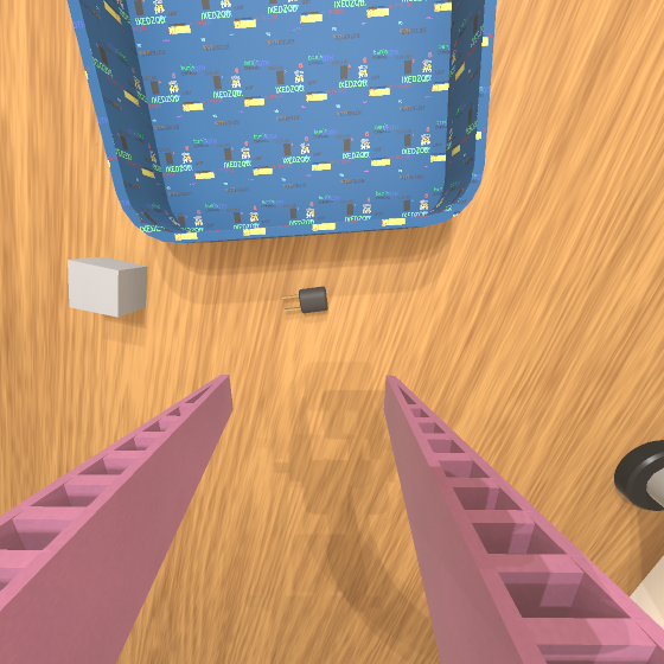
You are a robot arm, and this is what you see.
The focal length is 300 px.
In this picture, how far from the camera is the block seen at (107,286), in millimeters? 267 mm
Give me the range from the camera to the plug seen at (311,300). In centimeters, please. 29.3 cm
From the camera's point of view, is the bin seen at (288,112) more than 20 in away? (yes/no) no
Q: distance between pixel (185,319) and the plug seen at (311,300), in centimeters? 13.9 cm
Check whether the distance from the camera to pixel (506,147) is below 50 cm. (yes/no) yes
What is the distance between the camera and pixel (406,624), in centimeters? 46.0 cm
